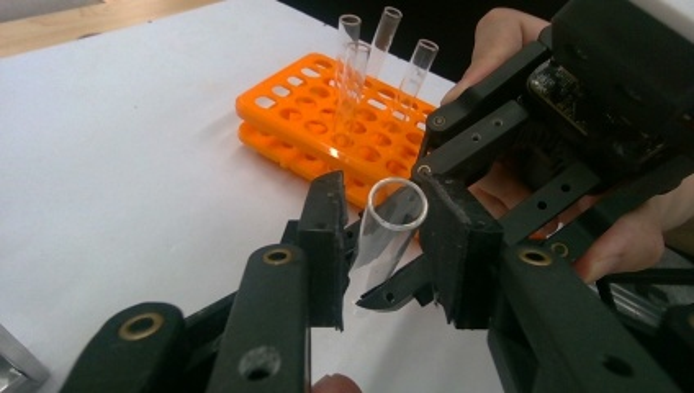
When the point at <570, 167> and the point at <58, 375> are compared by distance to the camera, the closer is the point at <570, 167>.
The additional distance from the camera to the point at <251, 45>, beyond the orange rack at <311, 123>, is 15.4 centimeters.
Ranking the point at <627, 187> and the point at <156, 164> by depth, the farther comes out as the point at <156, 164>.
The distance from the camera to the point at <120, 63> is 34.4 centimeters.
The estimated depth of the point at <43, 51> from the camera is 32.8 centimeters.
